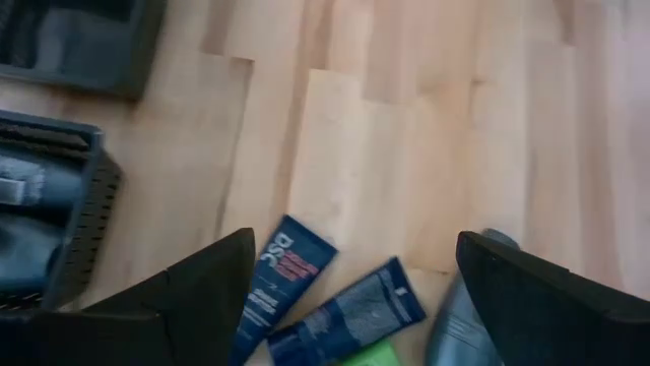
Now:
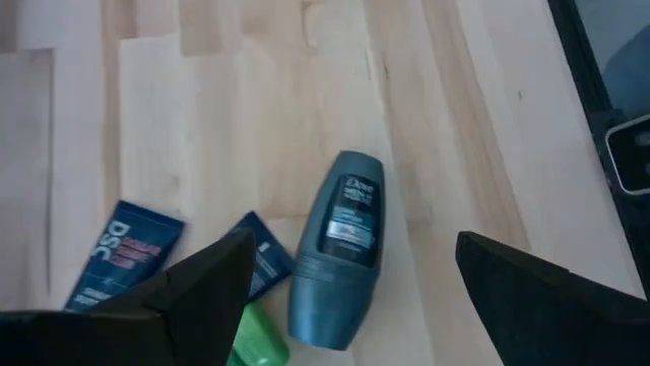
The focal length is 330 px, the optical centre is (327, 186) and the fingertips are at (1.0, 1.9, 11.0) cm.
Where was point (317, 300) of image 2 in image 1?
[457, 356]
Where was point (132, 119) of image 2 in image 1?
[308, 144]
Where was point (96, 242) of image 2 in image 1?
[264, 247]
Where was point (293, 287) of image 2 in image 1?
[435, 340]
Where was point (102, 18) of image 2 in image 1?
[298, 44]
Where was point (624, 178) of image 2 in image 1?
out of view
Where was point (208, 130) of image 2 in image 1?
[372, 172]
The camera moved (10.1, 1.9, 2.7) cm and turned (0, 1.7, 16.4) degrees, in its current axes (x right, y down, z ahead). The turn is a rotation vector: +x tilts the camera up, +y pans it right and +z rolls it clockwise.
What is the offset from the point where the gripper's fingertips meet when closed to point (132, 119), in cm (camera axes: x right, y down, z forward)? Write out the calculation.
In image 1: (308, 144)
Lens distortion: small
Corrected for the turn = (308, 144) rotated by (0, -1.7, -16.4) degrees = (287, 152)
Shift in x = 287 − 132 = 155 px
Pixels from centre = 287 − 327 = -40 px
Depth = (focal length × move right − pixels from centre × move ahead) ÷ shift = (330 × 10.1 − (-40) × 2.7) ÷ 155 = (3333 − (-108)) ÷ 155 = 3441 ÷ 155 = 22.2 cm
Right of the camera ≈ -13.3 cm
Down from the camera ≈ -4.5 cm
Offset = (right, down, depth) − fingertips = (-13.3, -4.5, 22.2) − (1.0, 1.9, 11.0) = (-14.3, -6.4, 11.2) cm
Between the fingers? no
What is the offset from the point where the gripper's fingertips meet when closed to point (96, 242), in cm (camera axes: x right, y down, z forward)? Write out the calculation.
In image 1: (264, 247)
Lens distortion: small
Corrected for the turn = (264, 247) rotated by (0, -1.7, -16.4) degrees = (274, 264)
Shift in x = 274 − 96 = 178 px
Pixels from centre = 274 − 327 = -53 px
Depth = (focal length × move right − pixels from centre × move ahead) ÷ shift = (330 × 10.1 − (-53) × 2.7) ÷ 178 = (3333 − (-143.1)) ÷ 178 = 3476.1 ÷ 178 = 19.5 cm
Right of the camera ≈ -13.8 cm
Down from the camera ≈ 3.4 cm
Offset = (right, down, depth) − fingertips = (-13.8, 3.4, 19.5) − (1.0, 1.9, 11.0) = (-14.8, 1.5, 8.5) cm
Between the fingers? no
